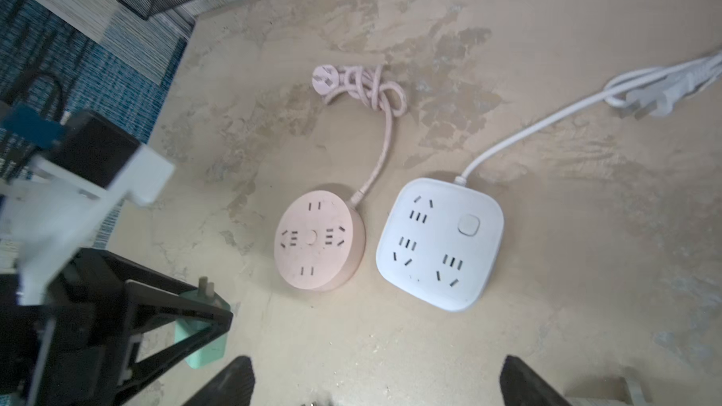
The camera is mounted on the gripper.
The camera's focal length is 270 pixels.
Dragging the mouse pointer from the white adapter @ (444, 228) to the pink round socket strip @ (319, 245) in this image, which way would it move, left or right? left
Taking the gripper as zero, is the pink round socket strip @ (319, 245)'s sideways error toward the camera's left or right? left
